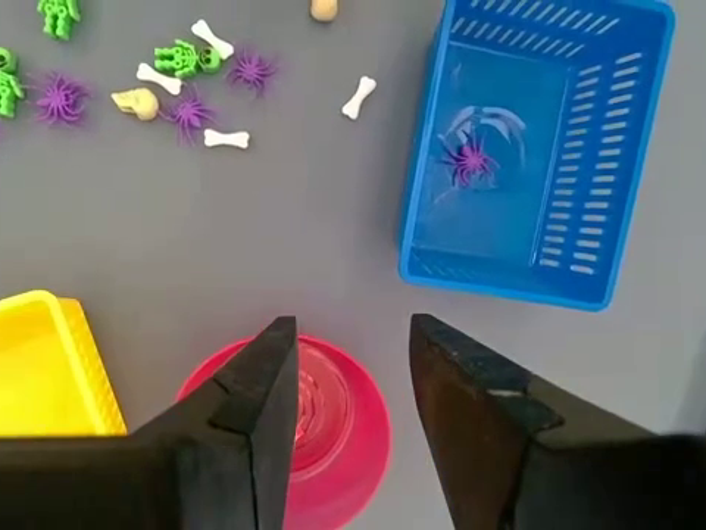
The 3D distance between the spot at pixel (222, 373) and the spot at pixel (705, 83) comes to 361mm.
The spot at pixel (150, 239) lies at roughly 265mm from the camera.
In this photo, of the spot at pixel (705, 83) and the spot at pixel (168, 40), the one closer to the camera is the spot at pixel (168, 40).
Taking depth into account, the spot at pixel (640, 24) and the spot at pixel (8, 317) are 368mm apart.
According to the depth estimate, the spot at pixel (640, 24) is 250mm from the camera.
